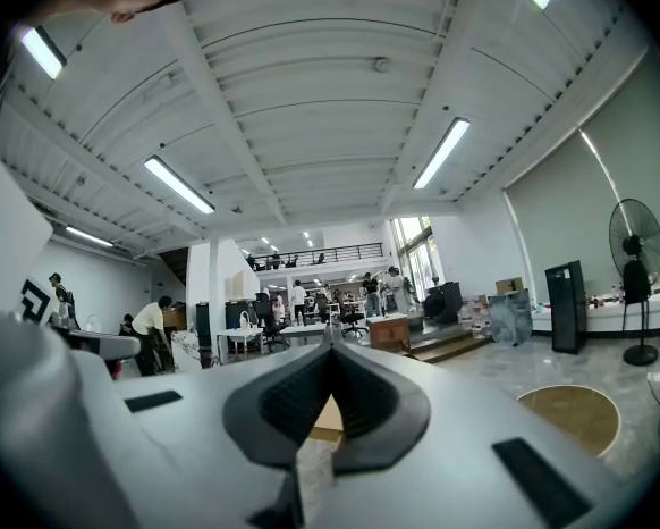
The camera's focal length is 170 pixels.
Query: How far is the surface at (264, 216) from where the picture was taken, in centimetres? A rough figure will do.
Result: 326 cm
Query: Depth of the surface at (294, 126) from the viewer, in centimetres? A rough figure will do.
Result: 149 cm
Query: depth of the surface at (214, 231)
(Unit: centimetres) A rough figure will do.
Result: 329 cm
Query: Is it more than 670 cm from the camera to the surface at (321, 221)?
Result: No
